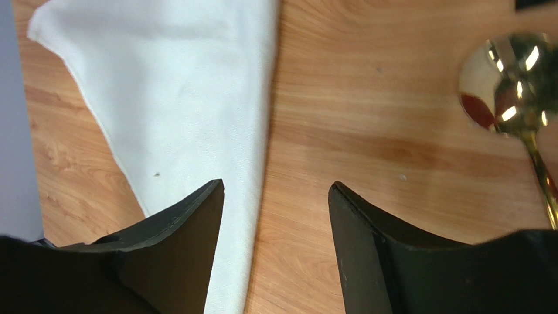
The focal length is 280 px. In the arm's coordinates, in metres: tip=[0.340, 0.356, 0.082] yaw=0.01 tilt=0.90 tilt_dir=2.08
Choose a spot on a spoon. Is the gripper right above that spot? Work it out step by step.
Spoon: pixel (508, 75)
Spot straight below the gripper: (317, 171)
Offset right in the picture: about 0.100 m
Offset up in the picture: about 0.056 m
Picture right, in the arm's axes = (cos(yaw), sin(yaw)) = (cos(0.01), sin(0.01)) = (1.000, 0.010)
Picture up, in the arm's axes = (-sin(yaw), cos(yaw)) = (-0.010, 1.000)
Move = offset right * picture right + offset up * picture up = 0.100 * (1.000, 0.010) + 0.056 * (-0.010, 1.000) = (0.099, 0.057) m
Goal = tip + move = (0.340, 0.356) + (0.099, 0.057) = (0.439, 0.413) m
Distance to move = sqrt(0.099^2 + 0.057^2) = 0.114 m
Lined up (within 0.02 m)? 0.114 >= 0.02, so no
